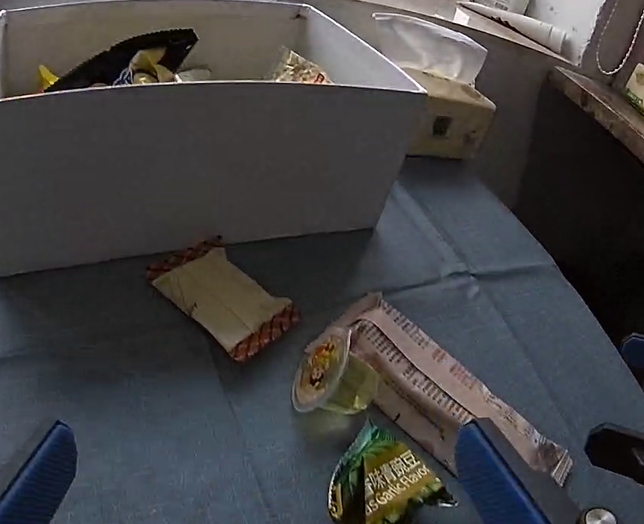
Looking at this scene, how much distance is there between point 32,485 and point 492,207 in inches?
17.90

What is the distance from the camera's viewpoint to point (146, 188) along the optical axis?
248 mm

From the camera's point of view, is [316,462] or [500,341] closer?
[316,462]

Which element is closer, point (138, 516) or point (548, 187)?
point (138, 516)

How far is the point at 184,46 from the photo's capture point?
249 mm

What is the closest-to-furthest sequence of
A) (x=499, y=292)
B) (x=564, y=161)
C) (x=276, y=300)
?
1. (x=276, y=300)
2. (x=499, y=292)
3. (x=564, y=161)

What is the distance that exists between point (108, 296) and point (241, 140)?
121 mm

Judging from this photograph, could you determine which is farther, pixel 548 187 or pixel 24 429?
pixel 548 187

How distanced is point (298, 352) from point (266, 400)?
38 millimetres

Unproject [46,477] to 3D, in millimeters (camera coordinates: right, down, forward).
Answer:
(-60, 48, 80)

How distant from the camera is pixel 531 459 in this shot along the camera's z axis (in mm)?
221

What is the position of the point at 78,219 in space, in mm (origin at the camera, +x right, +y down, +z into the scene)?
(-140, -26, 240)

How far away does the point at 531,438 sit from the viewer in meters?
0.230

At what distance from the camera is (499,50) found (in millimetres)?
577

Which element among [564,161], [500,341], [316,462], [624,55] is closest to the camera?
[316,462]

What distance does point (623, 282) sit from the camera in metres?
1.157

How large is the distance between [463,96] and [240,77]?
0.748ft

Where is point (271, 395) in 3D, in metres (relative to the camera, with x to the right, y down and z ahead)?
(-0.026, 0.071, 0.239)

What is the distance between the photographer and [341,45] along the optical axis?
1.209ft

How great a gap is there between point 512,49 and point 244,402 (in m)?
0.612

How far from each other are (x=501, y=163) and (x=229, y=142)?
0.631 metres

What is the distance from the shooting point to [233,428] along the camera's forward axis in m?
0.219

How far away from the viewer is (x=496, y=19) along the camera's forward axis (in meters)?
0.688
